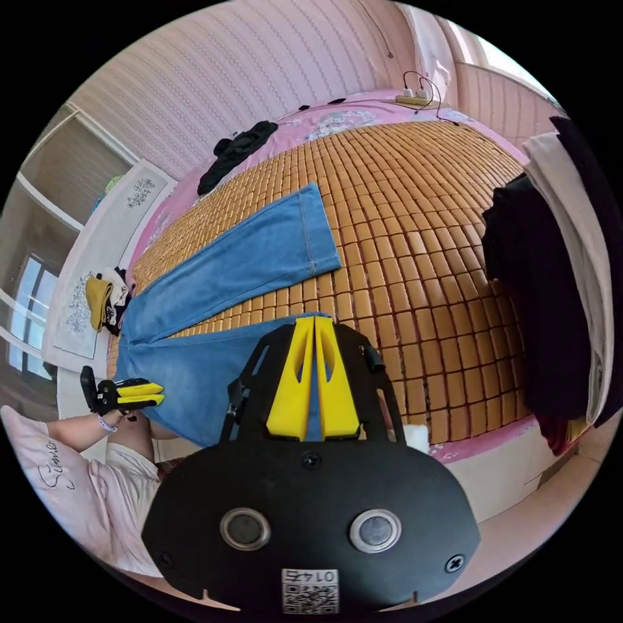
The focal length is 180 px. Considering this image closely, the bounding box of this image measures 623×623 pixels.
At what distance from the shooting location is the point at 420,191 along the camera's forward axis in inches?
9.90

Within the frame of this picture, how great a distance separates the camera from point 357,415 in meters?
0.06

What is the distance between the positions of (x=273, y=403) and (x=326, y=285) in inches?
8.33

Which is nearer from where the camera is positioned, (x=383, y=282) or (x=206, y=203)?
(x=383, y=282)

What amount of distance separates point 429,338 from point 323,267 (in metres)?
0.17

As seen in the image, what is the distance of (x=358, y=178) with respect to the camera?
31.3 cm

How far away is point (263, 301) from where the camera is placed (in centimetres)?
29.6

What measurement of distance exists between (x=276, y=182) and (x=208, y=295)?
1.184 ft

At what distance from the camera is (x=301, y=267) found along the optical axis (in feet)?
0.90

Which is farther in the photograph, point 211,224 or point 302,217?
point 211,224

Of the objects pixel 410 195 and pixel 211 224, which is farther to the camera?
pixel 211 224

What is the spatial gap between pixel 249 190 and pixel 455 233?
21.93 inches

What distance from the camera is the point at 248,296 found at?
11.97 inches

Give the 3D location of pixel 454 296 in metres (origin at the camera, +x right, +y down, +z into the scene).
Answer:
(0.180, -0.026, 0.188)

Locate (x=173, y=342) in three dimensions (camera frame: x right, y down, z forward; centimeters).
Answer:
(-33.4, 6.1, 36.2)

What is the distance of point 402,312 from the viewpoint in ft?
0.69

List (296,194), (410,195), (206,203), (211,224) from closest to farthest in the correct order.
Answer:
(410,195), (296,194), (211,224), (206,203)

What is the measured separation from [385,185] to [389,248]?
0.535 ft

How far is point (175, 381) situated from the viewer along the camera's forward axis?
1.062 ft

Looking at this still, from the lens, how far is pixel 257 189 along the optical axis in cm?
45.0

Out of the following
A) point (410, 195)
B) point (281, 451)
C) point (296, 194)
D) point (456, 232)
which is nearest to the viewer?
point (281, 451)

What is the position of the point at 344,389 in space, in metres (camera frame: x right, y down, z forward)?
(0.013, 0.030, 0.070)

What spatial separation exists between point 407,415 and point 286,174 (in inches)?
23.69
